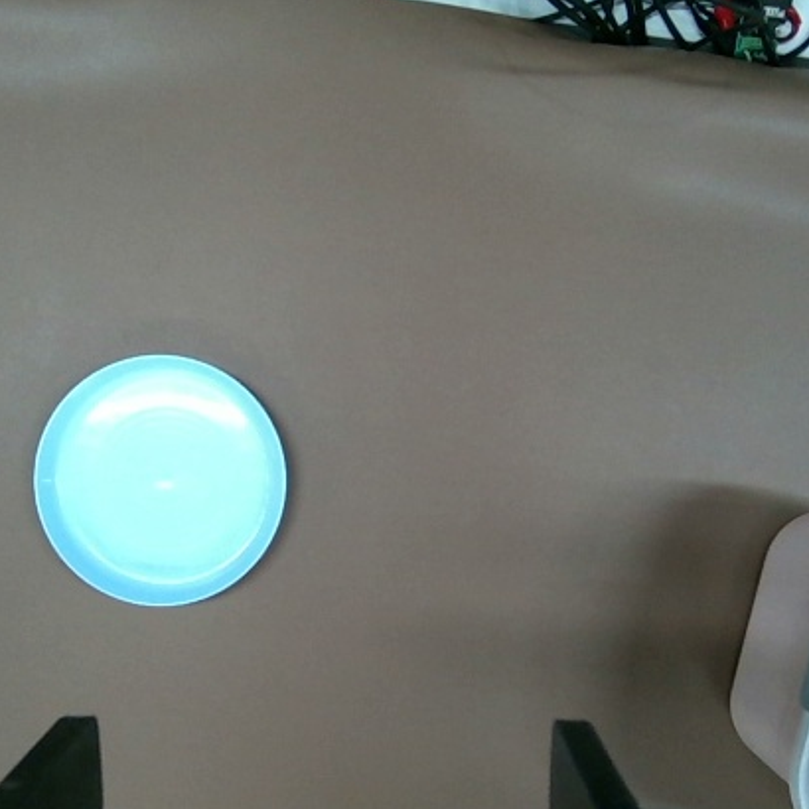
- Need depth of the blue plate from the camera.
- Approximately 57.3 cm
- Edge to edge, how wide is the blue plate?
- Approximately 18.5 cm
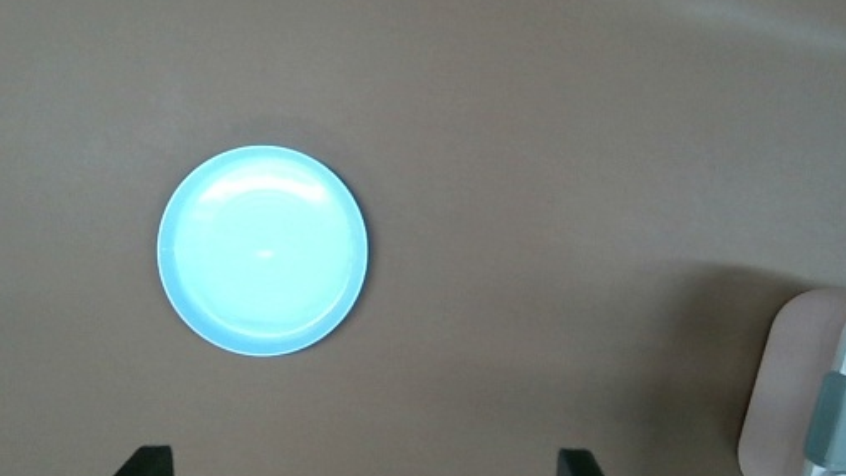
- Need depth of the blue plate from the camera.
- Approximately 58.1 cm
